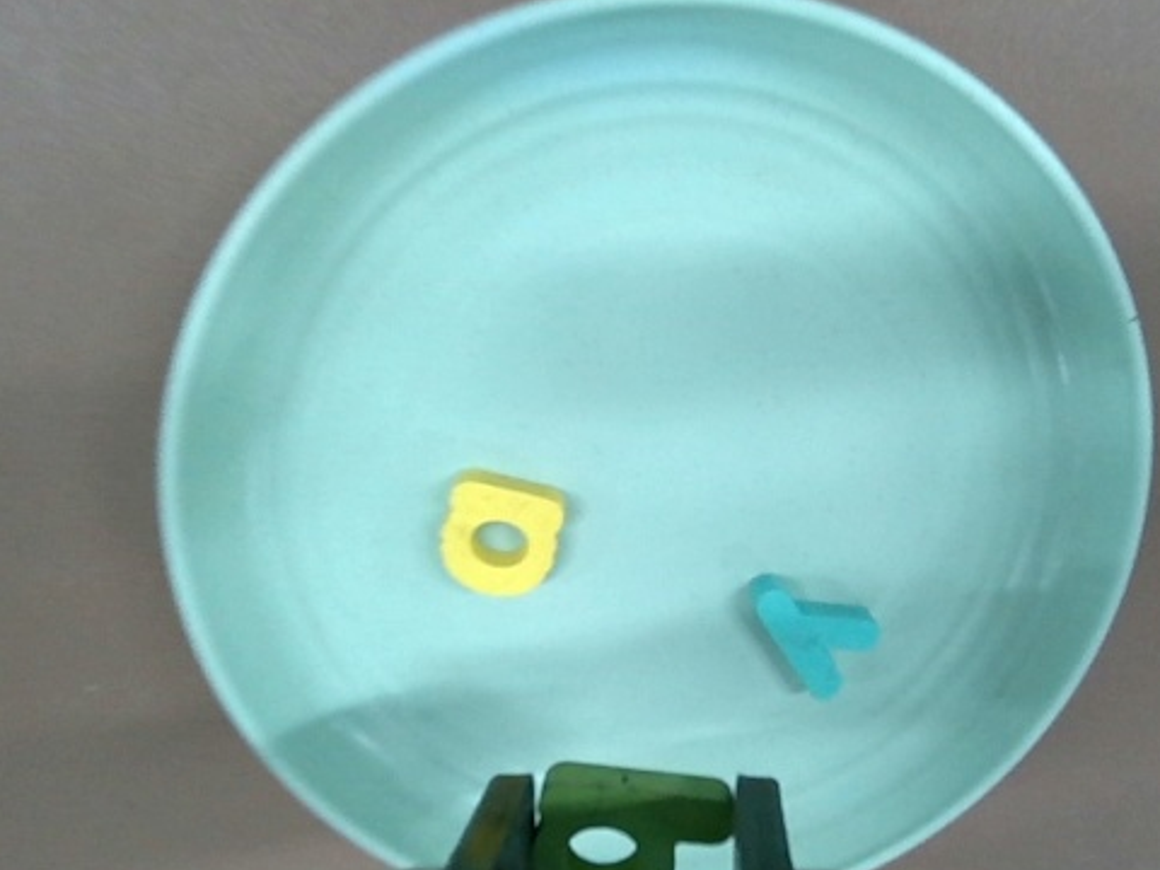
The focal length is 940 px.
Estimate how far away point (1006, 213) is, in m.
0.184
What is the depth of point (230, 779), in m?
0.222
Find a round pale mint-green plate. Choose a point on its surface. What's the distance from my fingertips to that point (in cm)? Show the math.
Where the fingertips would meet: pixel (638, 834), depth: about 16.4 cm
Round pale mint-green plate: pixel (702, 259), depth: about 19.2 cm
Ahead = object depth - fingertip depth = 19.2 - 16.4 = 2.8 cm
Right of the fingertips: about 1.1 cm
Down from the fingertips: about -10.8 cm
Total distance = sqrt(ahead^2 + right^2 + down^2) = sqrt(2.8^2 + 1.1^2 + (-10.8)^2) = 11.2 cm
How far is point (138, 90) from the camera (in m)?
0.173
